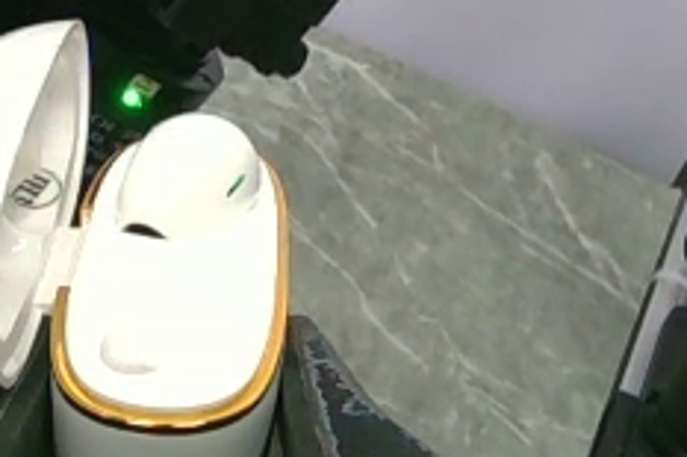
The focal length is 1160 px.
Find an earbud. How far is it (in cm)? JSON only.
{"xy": [193, 175], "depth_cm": 12.7}
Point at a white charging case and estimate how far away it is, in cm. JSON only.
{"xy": [166, 325], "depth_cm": 11.2}
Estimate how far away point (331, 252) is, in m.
0.576
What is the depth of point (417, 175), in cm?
65.4
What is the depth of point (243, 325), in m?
0.113
